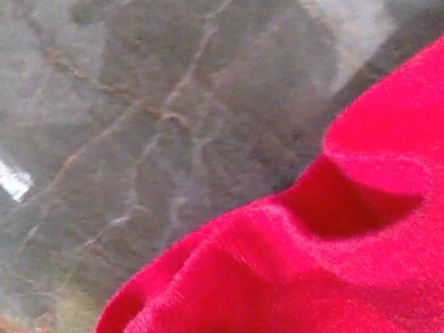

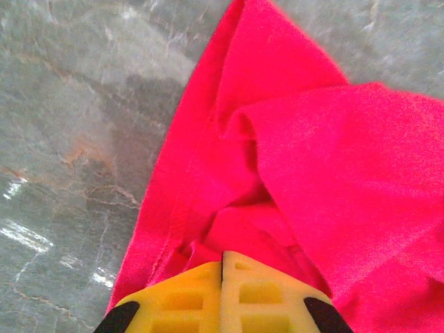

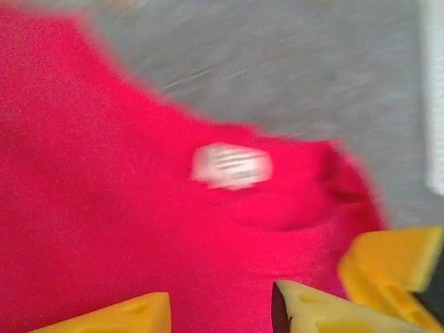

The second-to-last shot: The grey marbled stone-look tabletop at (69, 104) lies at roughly 3.9 inches from the camera.
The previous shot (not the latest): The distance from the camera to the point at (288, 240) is 4.6 inches.
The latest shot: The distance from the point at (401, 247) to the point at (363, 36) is 10.0 inches.
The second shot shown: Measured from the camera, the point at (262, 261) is 4.8 inches away.
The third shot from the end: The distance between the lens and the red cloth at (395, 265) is 3.1 inches.
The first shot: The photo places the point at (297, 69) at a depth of 3.0 inches.
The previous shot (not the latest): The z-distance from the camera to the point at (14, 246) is 4.1 inches.
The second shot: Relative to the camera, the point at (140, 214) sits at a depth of 4.4 inches.
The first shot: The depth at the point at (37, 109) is 2.9 inches.
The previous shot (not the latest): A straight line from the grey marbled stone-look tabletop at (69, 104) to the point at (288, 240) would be 4.0 inches long.
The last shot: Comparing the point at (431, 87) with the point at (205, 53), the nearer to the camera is the point at (205, 53).
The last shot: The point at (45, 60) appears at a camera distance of 5.4 inches.
